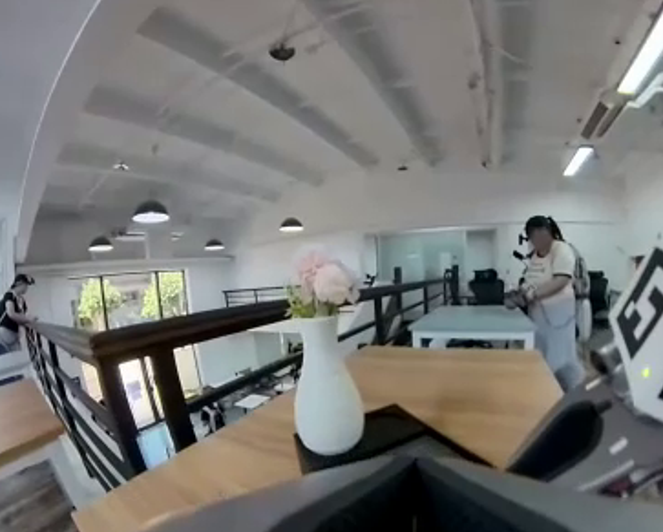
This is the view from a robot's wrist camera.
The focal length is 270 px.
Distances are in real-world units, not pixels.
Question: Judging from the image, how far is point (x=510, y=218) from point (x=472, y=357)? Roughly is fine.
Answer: Approximately 17 ft

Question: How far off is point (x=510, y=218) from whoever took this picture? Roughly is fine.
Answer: Approximately 16 ft

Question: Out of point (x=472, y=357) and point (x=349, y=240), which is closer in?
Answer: Point (x=472, y=357)

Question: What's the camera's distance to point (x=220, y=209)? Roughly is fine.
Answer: Approximately 24 ft

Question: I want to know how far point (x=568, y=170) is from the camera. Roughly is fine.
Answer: Approximately 11 ft

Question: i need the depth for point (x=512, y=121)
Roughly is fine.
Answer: Approximately 12 ft

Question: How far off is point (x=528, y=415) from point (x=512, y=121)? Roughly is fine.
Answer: Approximately 15 ft

